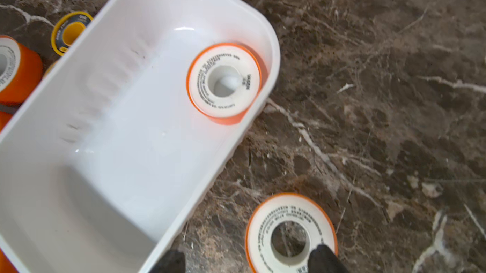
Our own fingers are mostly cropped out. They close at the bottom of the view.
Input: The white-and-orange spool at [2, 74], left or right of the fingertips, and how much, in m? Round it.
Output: Left by 0.27 meters
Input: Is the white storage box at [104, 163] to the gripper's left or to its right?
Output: Left
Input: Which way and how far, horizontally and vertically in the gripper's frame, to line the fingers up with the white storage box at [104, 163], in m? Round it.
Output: Left by 0.15 meters and down by 0.05 meters
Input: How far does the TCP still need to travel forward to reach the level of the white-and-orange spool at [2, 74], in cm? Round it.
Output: Approx. 19 centimeters
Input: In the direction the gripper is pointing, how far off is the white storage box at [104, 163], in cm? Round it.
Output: Approx. 14 centimeters
